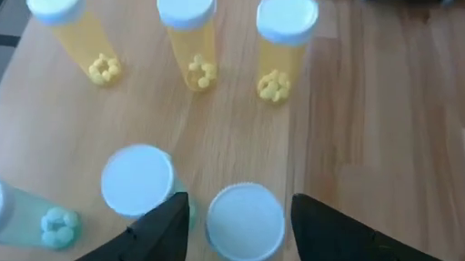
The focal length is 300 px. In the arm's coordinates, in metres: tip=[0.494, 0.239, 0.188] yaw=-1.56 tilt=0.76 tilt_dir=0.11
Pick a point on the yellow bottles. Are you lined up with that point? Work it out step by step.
Yellow bottles: pixel (188, 35)
Spot straight below the gripper: (246, 207)
Offset right in the picture ~ -0.024 m
Offset up in the picture ~ 0.081 m
Picture right, in the arm's axes = (cos(yaw), sin(yaw)) = (cos(-1.56), sin(-1.56)) = (0.011, -1.000)
Picture up, in the arm's axes = (-sin(yaw), cos(yaw)) = (1.000, 0.011)
Move = offset right * picture right + offset up * picture up = -0.024 * (0.011, -1.000) + 0.081 * (1.000, 0.011) = (0.081, 0.025) m
Target = tip + move = (0.494, 0.239) + (0.081, 0.025) = (0.575, 0.264) m
Distance to move = sqrt(0.081**2 + 0.025**2) = 0.085 m
Lined up (within 0.02 m)? 0.085 >= 0.02, so no
